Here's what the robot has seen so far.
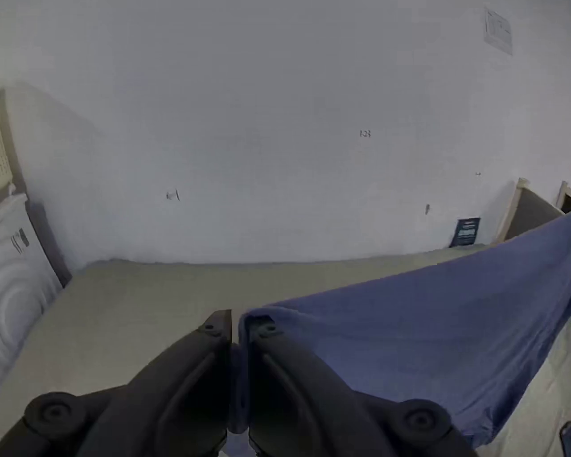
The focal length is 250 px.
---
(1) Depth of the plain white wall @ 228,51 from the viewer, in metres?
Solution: Approx. 0.585 m.
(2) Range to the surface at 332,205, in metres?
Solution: Approx. 0.882 m.
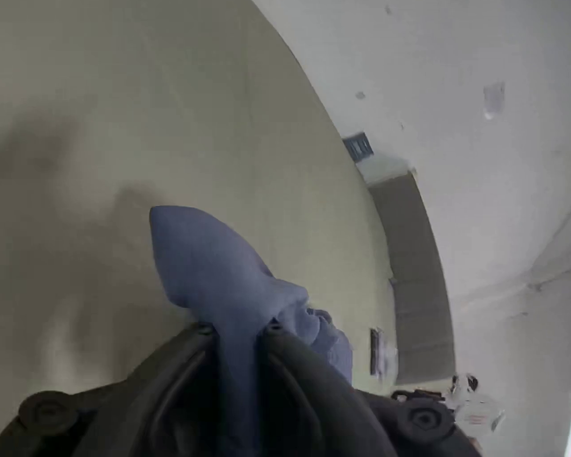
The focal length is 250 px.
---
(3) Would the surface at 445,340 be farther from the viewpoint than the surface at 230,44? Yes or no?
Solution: Yes.
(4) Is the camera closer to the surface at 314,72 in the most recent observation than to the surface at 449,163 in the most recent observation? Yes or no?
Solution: Yes.
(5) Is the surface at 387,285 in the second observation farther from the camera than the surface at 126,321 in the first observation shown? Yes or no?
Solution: Yes.
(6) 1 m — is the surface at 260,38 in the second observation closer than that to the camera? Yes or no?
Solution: Yes.
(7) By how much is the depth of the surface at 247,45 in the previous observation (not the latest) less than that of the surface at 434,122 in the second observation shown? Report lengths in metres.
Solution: 0.613 m.
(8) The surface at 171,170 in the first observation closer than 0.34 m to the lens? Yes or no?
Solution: No.
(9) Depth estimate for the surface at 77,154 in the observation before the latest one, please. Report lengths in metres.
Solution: Approx. 0.654 m.
